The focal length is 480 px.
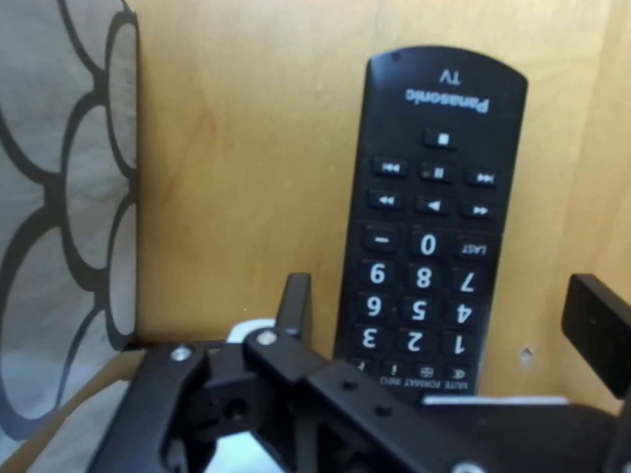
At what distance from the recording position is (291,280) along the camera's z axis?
0.15m

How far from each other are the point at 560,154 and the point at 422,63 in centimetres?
6.8

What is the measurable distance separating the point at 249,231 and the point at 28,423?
83 mm

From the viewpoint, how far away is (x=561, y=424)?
0.283 feet

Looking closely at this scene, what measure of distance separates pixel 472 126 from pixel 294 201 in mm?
64

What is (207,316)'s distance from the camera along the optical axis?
175 mm

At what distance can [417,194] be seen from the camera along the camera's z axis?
0.14m

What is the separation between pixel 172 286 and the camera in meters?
0.17

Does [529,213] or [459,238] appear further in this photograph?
[529,213]

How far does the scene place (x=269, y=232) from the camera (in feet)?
0.56

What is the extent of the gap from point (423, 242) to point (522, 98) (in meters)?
0.05

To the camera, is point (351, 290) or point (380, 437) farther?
point (351, 290)

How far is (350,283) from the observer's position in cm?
14.7

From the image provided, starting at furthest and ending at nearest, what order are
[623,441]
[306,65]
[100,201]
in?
[306,65] → [100,201] → [623,441]

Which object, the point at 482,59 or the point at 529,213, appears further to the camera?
the point at 529,213

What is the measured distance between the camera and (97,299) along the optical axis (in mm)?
139

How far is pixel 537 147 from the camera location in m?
0.17

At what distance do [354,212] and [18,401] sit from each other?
0.304ft

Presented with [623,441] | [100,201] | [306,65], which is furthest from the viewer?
[306,65]

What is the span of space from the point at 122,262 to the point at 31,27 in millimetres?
74

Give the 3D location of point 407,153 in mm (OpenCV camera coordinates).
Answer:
(27, -24, 139)

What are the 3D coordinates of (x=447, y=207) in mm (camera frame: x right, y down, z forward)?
(39, -9, 141)

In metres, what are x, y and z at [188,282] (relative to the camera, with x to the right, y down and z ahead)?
(-0.044, 0.016, 0.172)
